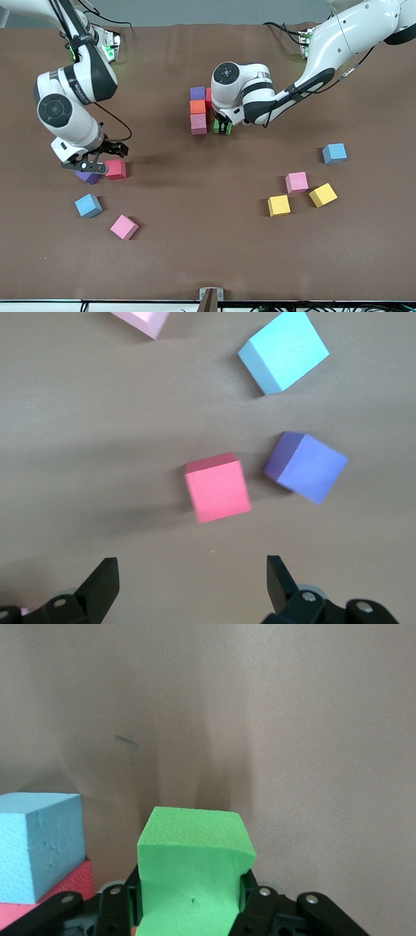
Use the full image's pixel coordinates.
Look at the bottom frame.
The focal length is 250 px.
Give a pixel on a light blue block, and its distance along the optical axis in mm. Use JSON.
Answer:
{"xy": [39, 845], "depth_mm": 163}

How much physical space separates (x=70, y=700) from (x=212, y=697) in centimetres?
11.2

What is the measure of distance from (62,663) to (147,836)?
15.7 cm

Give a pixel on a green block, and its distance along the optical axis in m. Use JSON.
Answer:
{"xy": [190, 848], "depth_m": 0.125}

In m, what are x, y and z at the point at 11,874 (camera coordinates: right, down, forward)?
(-0.124, 0.058, 0.157)

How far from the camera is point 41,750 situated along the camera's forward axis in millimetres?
205

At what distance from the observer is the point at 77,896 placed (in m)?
0.112

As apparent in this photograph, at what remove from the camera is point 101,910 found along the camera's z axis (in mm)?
98

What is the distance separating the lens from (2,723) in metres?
0.204

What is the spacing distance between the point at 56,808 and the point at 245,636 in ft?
0.597

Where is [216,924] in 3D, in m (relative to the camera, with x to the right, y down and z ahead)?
(0.004, 0.076, 0.135)

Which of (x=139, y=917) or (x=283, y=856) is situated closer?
(x=139, y=917)

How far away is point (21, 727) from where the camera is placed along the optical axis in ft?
0.665

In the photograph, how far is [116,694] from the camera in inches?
7.57

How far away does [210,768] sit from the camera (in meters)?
0.195

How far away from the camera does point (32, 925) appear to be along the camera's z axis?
9.1 cm

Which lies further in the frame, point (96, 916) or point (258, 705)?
point (258, 705)

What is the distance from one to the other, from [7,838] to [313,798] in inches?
8.18
